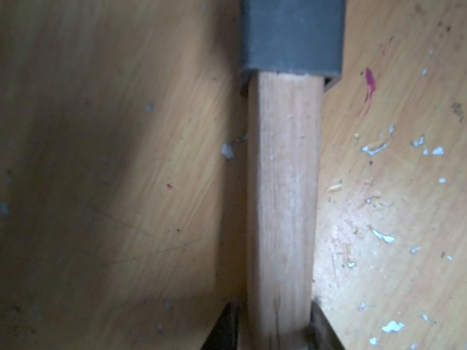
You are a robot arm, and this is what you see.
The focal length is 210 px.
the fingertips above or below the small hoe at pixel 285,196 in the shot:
below
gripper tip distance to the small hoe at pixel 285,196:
5 centimeters
